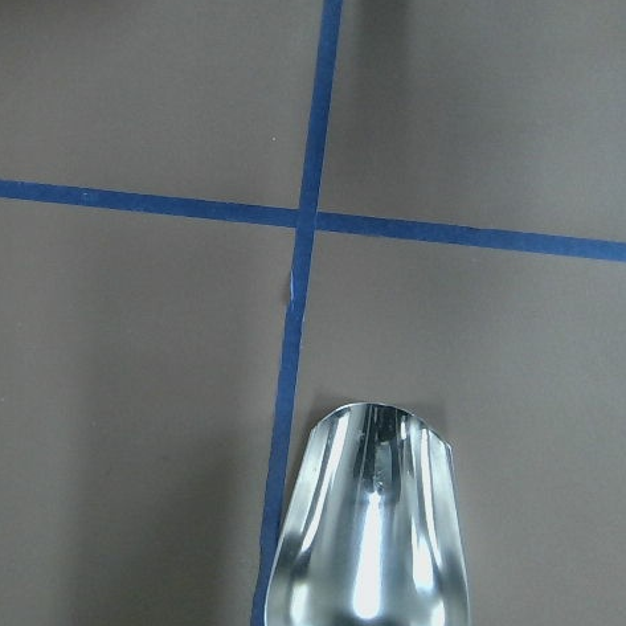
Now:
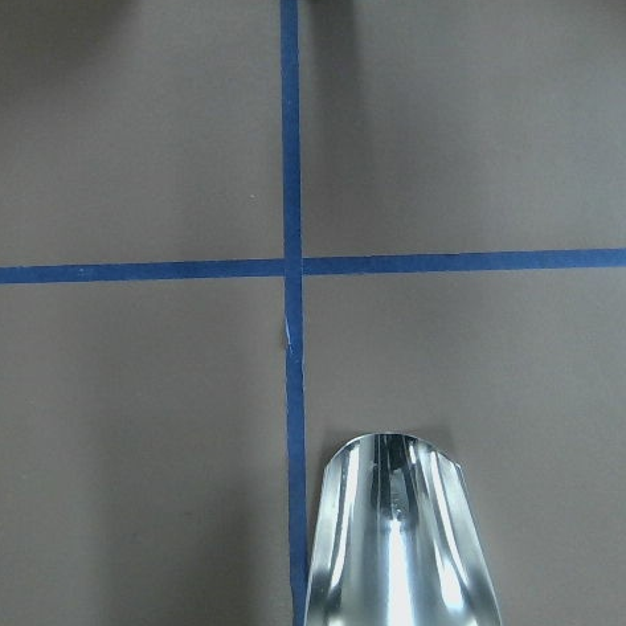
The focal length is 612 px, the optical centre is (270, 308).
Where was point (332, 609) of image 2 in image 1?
[299, 573]
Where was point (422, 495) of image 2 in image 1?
[407, 471]
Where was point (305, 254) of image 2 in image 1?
[320, 208]
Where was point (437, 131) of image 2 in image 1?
[479, 95]
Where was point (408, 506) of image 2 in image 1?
[390, 480]
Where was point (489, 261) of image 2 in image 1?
[512, 240]
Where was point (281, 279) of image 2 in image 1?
[292, 231]
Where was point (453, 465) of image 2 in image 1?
[443, 445]
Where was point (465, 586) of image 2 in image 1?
[437, 568]
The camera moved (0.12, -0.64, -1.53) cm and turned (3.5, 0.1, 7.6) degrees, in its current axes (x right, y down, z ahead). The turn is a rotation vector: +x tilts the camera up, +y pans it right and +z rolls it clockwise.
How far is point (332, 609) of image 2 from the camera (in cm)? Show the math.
Same point in image 1: (299, 573)
Lens distortion: small
Without the rotation = (299, 573) rotated by (-3.5, -0.1, -7.6) degrees = (337, 612)
Parallax in x = 337 - 332 = 5 px, too small to triangulate
Depth ≈ 31.5 cm
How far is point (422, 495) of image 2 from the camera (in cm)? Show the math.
Same point in image 1: (407, 471)
Lens distortion: small
Without the rotation = (407, 471) rotated by (-3.5, -0.1, -7.6) degrees = (431, 492)
Parallax in x = 431 - 422 = 9 px, too small to triangulate
Depth ≈ 32.3 cm
